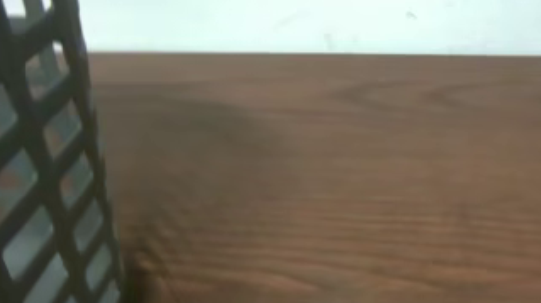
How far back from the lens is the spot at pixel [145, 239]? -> around 37 cm
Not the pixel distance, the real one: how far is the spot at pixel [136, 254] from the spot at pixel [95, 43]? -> around 35 cm
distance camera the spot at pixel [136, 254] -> around 36 cm
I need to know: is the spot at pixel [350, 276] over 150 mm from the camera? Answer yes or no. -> yes
